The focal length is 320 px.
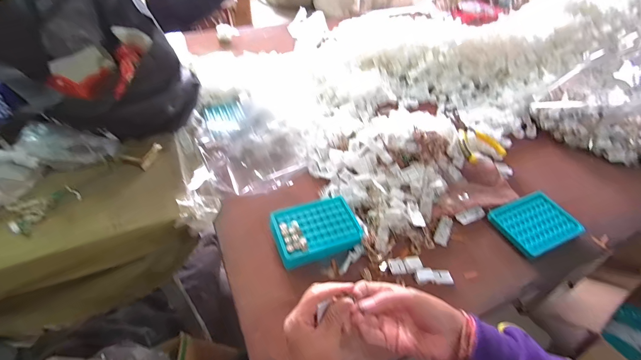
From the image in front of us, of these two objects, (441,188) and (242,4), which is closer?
(441,188)

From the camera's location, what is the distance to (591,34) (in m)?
0.927

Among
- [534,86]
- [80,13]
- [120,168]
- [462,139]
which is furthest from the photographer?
[534,86]

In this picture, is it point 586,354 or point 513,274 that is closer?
point 513,274

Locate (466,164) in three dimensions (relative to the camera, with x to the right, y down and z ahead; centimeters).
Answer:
(30.0, -3.1, 65.5)

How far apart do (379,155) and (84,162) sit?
532 millimetres

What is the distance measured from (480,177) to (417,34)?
0.565 m

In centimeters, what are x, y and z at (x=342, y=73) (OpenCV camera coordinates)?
(6.0, -28.8, 86.4)

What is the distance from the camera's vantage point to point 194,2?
2.036 meters

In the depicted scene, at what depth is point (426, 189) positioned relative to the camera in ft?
1.945

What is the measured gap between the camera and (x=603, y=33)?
0.919 meters

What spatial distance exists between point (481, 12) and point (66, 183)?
5.414 feet

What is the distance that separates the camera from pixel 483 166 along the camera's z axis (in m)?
0.654

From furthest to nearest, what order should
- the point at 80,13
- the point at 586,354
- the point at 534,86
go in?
the point at 586,354, the point at 534,86, the point at 80,13

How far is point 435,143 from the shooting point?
0.652 m

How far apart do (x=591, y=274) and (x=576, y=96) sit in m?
0.809

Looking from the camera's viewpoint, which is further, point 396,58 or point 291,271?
point 396,58

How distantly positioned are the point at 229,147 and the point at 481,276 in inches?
20.72

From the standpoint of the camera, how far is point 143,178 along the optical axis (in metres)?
0.569

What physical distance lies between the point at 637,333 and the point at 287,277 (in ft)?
4.556

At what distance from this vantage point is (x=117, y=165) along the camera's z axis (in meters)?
0.585

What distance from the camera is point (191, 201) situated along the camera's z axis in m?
0.530

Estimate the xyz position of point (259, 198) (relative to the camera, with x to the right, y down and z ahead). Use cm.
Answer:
(-11.6, 3.4, 60.8)
